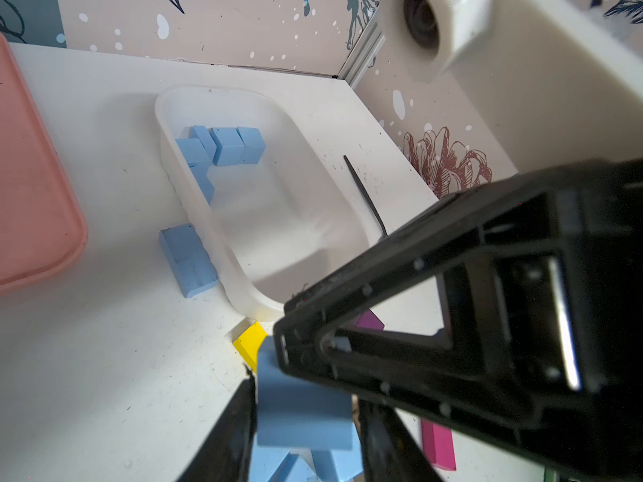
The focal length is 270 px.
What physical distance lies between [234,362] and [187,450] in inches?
2.42

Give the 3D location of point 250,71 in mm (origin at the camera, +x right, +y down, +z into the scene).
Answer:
(-126, -279, 463)

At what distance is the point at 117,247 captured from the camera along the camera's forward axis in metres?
0.221

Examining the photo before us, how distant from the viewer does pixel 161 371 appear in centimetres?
19.9

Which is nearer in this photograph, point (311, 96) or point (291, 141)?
point (291, 141)

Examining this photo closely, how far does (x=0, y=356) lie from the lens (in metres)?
0.157

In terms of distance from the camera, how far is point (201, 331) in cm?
22.7

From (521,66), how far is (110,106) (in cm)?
36.4

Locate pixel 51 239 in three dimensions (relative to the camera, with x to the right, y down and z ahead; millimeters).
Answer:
(-208, -1, 196)

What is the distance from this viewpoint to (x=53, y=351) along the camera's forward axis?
171 mm

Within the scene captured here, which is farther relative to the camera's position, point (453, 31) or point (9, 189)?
point (9, 189)

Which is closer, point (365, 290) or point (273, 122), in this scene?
point (365, 290)

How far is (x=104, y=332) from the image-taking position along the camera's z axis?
19.0 cm

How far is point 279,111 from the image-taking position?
34.0 centimetres

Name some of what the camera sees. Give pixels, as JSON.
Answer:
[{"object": "tub", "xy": [214, 234]}]

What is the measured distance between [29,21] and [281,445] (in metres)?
0.457

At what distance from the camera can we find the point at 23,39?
0.908ft

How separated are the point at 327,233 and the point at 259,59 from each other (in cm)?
37.5
